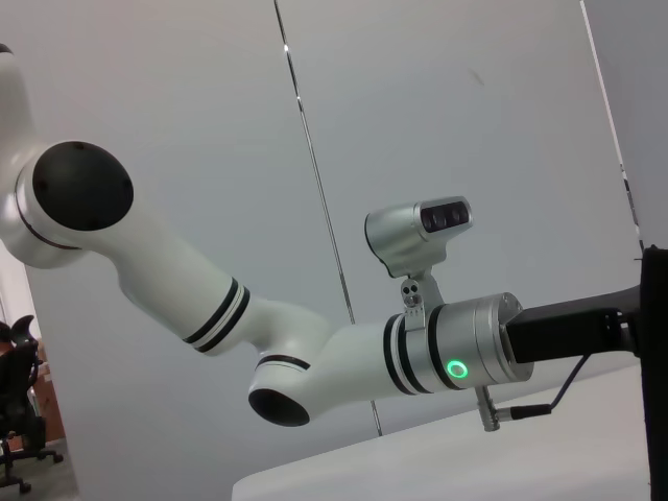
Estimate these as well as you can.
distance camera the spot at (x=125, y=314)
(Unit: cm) 80.1 cm
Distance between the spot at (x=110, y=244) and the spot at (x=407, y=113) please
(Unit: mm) 483 mm
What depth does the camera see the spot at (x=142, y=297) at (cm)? 47.1 cm
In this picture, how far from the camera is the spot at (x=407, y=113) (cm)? 82.5 cm
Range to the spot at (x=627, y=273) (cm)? 84.6 cm
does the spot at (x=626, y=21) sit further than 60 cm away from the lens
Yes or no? yes
